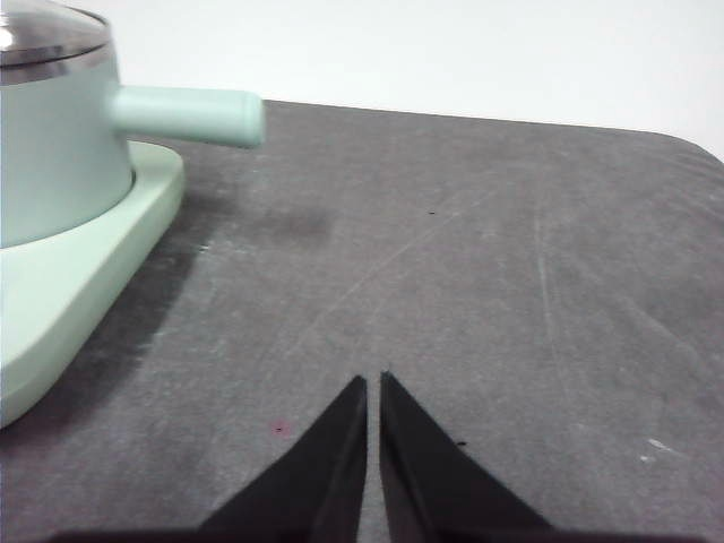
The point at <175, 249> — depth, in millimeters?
roughly 370 millimeters
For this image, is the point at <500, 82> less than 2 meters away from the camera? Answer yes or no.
yes
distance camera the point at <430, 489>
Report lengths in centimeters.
roughly 7.5 centimeters
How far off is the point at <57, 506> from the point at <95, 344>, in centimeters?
roughly 9.8 centimeters
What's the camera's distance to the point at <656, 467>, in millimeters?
roughly 250 millimeters
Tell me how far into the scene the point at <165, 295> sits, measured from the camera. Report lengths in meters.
roughly 0.326 meters
